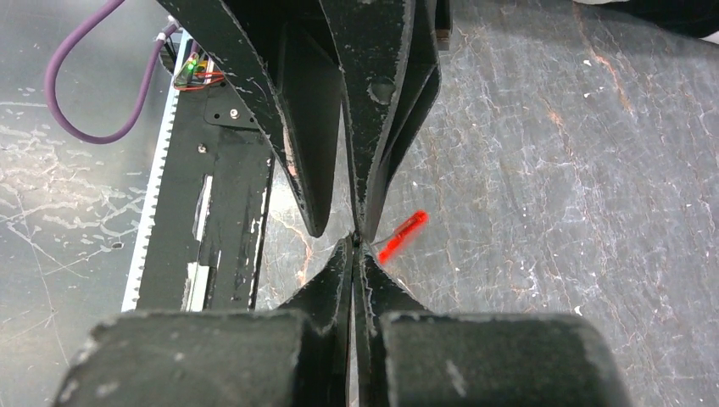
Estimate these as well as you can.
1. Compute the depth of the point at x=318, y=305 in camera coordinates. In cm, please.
8.1 cm
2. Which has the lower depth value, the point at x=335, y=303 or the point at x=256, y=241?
The point at x=335, y=303
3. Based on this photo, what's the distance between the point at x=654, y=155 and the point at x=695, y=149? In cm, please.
5.7 cm
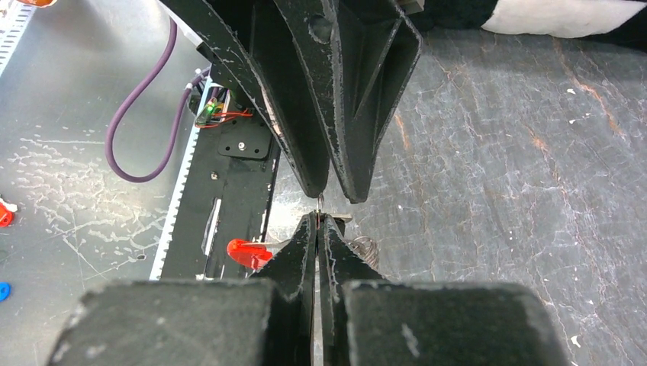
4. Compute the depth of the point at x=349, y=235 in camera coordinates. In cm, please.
39.9 cm
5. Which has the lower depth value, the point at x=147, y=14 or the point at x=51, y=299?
The point at x=51, y=299
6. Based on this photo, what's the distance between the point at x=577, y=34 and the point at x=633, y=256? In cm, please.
27.6 cm
